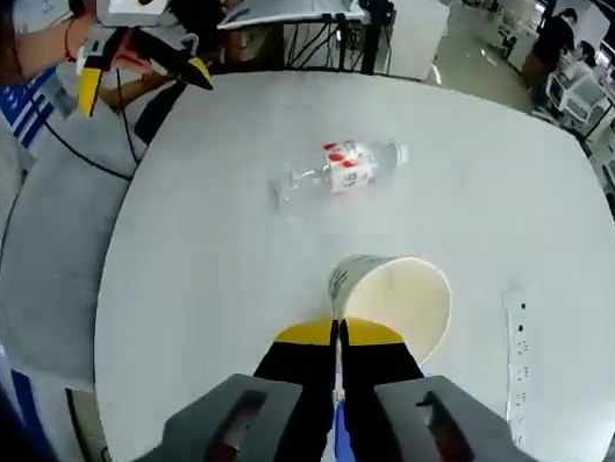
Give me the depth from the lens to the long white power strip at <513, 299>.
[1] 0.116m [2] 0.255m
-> [2] 0.255m
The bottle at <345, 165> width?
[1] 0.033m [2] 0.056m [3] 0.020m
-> [2] 0.056m
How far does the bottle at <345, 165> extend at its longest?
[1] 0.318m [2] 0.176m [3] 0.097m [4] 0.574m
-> [2] 0.176m
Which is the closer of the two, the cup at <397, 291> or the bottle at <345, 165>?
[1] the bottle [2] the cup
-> [2] the cup
